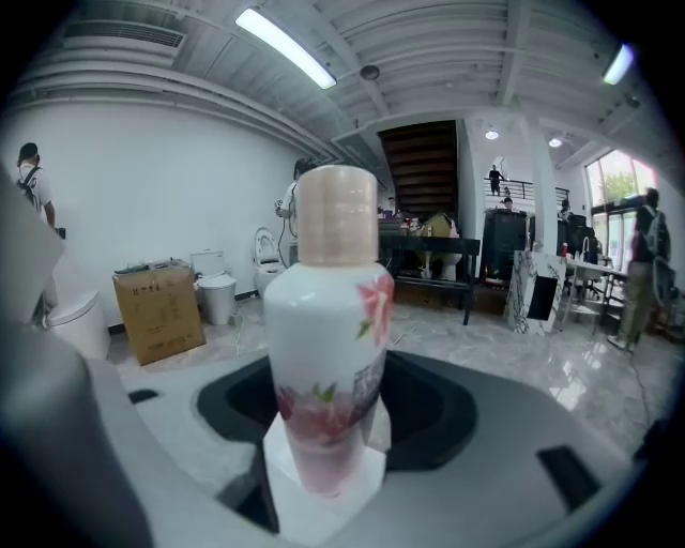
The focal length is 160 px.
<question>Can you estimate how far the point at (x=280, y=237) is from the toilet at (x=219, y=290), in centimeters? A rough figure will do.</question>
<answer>131 cm</answer>
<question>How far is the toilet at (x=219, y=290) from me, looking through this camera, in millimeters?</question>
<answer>1239 mm</answer>
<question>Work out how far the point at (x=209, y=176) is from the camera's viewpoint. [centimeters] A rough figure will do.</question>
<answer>139 cm</answer>
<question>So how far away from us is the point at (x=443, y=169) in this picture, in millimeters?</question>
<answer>2258 mm</answer>
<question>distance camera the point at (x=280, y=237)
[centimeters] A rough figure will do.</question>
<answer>234 cm</answer>
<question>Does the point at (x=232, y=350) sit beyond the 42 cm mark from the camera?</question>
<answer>Yes</answer>
